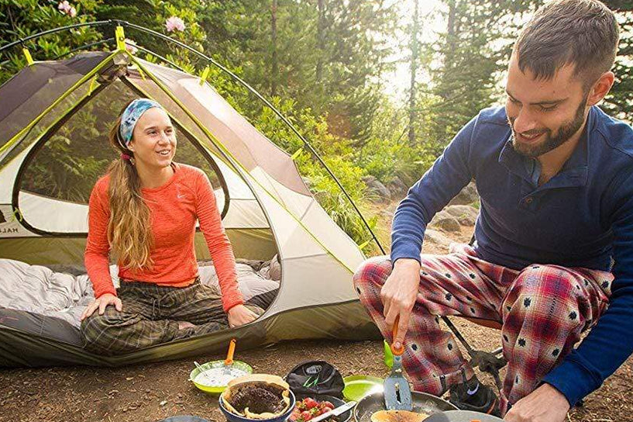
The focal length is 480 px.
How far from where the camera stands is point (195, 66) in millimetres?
6137

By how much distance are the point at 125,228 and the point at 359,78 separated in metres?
12.3

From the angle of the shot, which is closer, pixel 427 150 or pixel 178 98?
pixel 178 98

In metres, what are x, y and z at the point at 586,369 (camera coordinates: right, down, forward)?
(0.77, 0.46, 1.37)

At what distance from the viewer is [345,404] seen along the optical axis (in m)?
2.17

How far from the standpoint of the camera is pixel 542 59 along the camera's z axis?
1.58 meters

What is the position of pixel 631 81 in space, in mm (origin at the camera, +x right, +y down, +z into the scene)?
(4707, -1869, 7839)

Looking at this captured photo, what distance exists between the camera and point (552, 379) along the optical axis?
136cm

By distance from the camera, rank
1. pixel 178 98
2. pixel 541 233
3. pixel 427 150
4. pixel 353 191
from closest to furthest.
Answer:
1. pixel 541 233
2. pixel 178 98
3. pixel 353 191
4. pixel 427 150

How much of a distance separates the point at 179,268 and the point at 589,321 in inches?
85.5

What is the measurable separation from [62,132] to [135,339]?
275 cm

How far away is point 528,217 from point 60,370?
2.55 metres

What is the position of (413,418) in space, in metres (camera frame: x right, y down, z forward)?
(0.31, 0.68, 1.51)

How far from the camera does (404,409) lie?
1.61 meters

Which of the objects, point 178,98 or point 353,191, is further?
point 353,191

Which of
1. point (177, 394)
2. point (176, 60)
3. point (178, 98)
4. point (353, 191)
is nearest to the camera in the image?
point (177, 394)

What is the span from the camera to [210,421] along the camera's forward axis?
7.06 ft

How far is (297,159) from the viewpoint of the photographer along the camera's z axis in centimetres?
675

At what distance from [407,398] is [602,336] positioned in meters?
0.64

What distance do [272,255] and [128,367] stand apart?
6.63ft

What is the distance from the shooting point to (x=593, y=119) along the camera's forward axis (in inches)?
73.8

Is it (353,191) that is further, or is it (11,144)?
(353,191)

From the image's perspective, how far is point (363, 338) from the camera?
3.08m
